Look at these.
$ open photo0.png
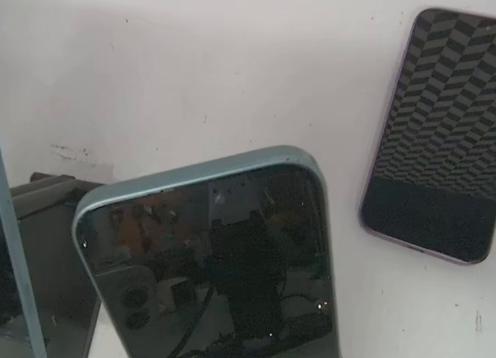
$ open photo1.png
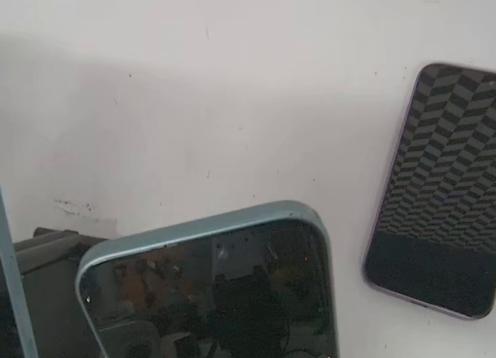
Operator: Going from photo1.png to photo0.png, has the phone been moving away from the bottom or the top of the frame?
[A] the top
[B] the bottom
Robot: B
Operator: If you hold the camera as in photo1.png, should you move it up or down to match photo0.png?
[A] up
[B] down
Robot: B
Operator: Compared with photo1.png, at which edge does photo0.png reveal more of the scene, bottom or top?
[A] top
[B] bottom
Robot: B
